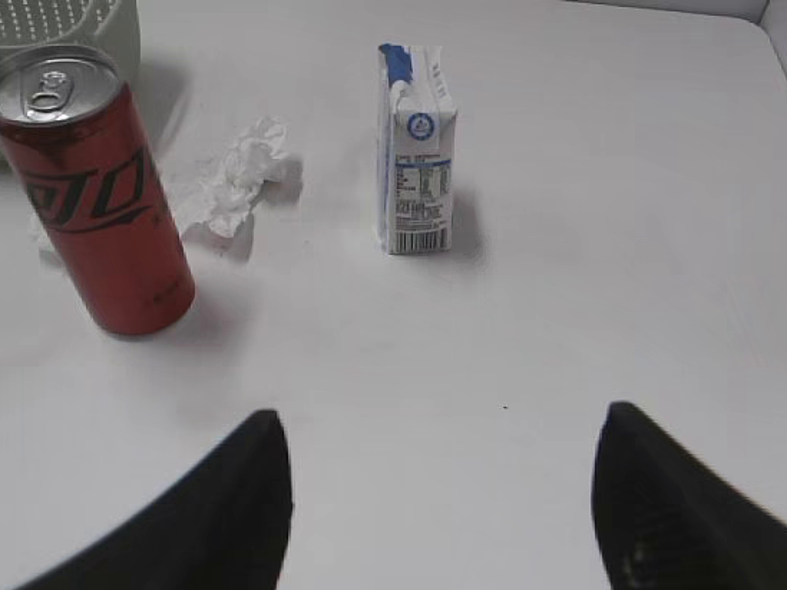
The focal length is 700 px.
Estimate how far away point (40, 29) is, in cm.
48.4
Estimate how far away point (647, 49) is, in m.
0.598
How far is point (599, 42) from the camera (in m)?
0.598
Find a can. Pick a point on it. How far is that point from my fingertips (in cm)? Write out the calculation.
Where the fingertips would meet: pixel (447, 464), depth ≈ 12.1 cm
Can: pixel (68, 128), depth ≈ 27.5 cm
Ahead = object depth - fingertip depth = 27.5 - 12.1 = 15.4 cm
Right of the fingertips ≈ -14.8 cm
Down from the fingertips ≈ -9.9 cm
Straight-line distance = √(ahead² + right² + down²) = √(15.4² + (-14.8)² + (-9.9)²) = 23.5 cm
